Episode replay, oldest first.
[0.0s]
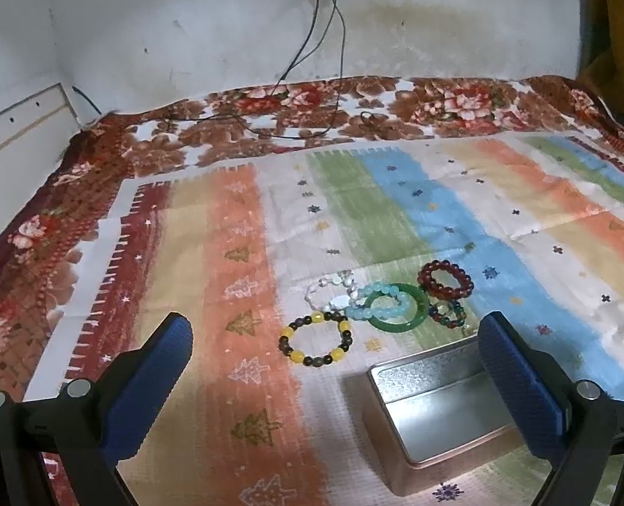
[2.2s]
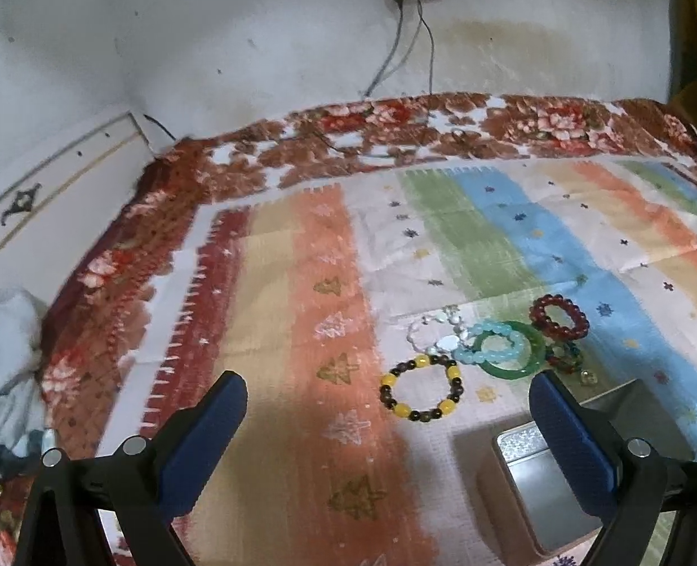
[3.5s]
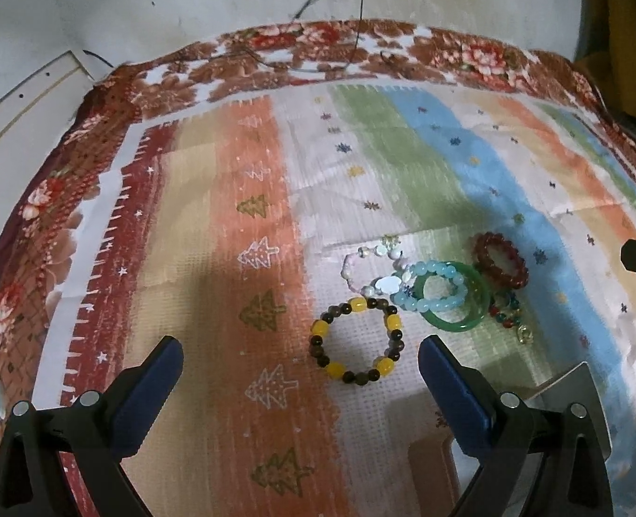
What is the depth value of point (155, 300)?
25.6 centimetres.
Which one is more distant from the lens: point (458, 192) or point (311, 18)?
Point (311, 18).
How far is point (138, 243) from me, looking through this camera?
30.4 centimetres.
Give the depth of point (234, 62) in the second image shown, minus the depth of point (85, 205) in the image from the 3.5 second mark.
54.9 centimetres.
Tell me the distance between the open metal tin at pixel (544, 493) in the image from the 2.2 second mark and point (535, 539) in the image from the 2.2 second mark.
3.0 centimetres.
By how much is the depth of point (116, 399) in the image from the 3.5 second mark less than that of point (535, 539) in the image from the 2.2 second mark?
7.2 centimetres.
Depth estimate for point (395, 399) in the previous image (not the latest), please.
30.4 centimetres.
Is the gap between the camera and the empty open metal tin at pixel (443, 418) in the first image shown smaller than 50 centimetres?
Yes.
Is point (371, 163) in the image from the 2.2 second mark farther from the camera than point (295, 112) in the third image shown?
Yes.
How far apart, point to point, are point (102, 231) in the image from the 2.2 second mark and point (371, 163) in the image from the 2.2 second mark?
67.6 centimetres.
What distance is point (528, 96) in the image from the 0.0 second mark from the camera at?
98.2 centimetres.
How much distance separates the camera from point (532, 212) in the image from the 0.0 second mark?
53.3 centimetres.
